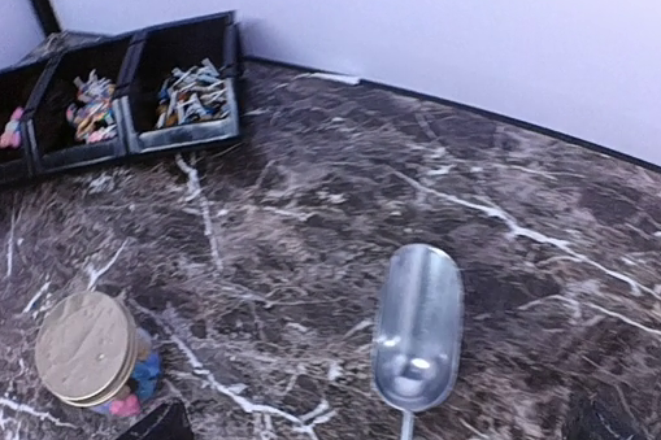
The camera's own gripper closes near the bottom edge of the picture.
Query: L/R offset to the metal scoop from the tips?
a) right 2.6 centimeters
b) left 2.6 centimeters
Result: a
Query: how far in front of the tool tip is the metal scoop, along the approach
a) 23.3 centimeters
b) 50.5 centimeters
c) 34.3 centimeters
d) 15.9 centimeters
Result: d
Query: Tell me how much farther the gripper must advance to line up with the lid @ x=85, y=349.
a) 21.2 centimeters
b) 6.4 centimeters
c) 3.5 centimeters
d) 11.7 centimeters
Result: d
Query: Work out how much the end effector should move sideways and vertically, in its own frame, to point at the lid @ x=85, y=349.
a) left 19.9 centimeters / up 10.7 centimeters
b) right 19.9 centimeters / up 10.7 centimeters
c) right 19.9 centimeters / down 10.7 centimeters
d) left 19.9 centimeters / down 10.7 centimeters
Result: d
